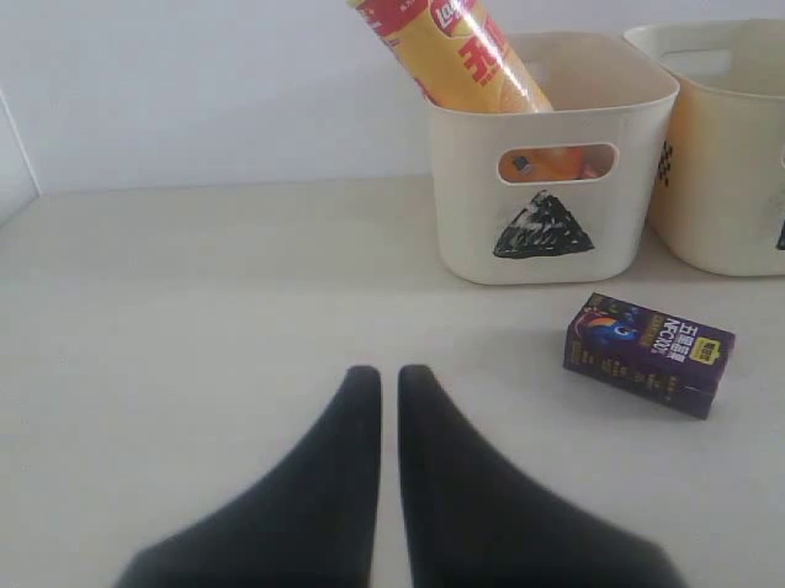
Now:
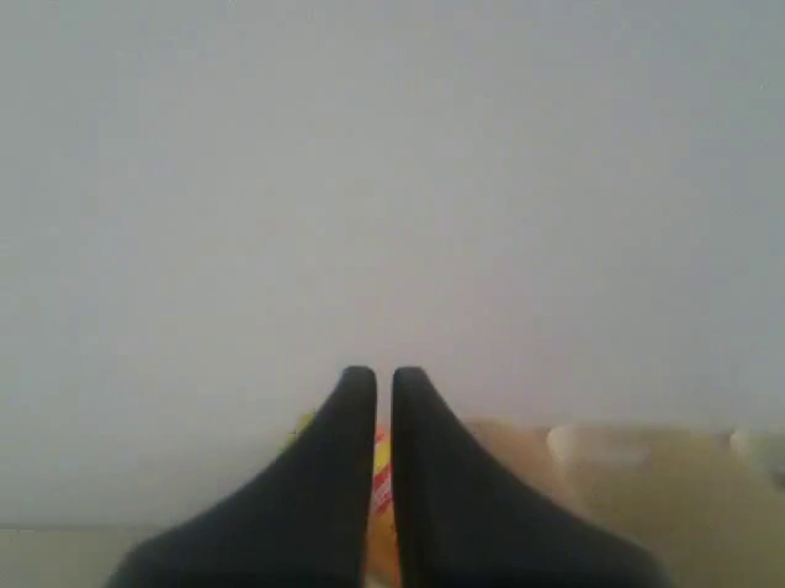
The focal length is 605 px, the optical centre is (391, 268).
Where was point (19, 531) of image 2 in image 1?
[106, 187]
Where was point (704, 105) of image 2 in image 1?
out of view
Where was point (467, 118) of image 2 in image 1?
out of view
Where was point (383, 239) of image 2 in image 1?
out of view
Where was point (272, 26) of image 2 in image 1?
out of view
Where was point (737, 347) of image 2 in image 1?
out of view
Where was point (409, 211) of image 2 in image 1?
out of view
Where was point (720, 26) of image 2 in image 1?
out of view
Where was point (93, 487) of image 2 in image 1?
[164, 138]
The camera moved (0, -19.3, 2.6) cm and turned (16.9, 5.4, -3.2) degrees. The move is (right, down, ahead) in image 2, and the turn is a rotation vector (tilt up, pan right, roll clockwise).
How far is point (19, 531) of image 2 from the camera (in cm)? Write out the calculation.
Match in image 1: (106, 187)
Lens distortion: small
With the camera's turn undone = (106, 187) rotated by (-16.9, -5.4, 3.2) degrees = (33, 349)
Shift in y = 349 − 531 = -182 px
Pixels from centre = 349 − 268 = 81 px
Depth = (focal length × move down − pixels from centre × move ahead) / shift = (605 × (-19.3) − 81 × 2.6) / (-182) = (-11676.5 − 210.6) / (-182) = -11887.1 / (-182) = 65.3 cm
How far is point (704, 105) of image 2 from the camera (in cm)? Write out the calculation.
Match in image 1: out of view, so can't triangulate
Estimated depth ≈ 52.8 cm
